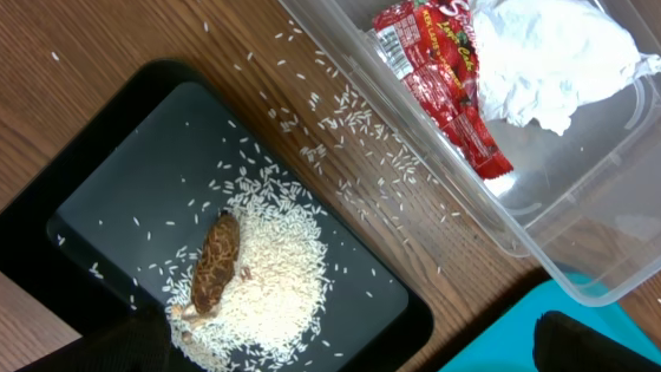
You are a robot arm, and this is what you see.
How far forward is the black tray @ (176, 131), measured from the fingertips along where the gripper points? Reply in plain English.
Looks like 7.8 inches.
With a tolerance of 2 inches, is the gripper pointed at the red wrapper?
no
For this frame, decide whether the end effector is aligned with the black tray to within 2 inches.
no
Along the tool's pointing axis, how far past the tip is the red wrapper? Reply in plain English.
7.7 inches.
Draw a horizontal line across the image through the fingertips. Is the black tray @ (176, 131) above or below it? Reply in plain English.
In the image, the black tray @ (176, 131) is above the fingertips.
